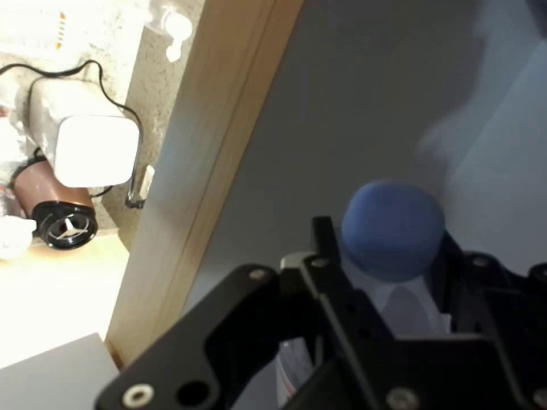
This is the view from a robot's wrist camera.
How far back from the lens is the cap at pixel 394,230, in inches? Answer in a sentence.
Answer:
Looking through the camera, the cap at pixel 394,230 is about 5.8 inches away.
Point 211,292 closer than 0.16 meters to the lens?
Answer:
Yes
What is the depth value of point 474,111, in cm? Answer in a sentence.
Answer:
Point 474,111 appears at a camera distance of 34.7 centimeters.
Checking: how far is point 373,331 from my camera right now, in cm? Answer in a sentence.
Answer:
From the viewpoint of this photo, point 373,331 is 8.8 centimeters away.
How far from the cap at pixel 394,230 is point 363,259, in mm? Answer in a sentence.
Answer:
Between point 363,259 and the cap at pixel 394,230, the distance is 15 millimeters.
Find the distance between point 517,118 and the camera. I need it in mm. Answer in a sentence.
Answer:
From where the picture was taken, point 517,118 is about 359 millimeters away.
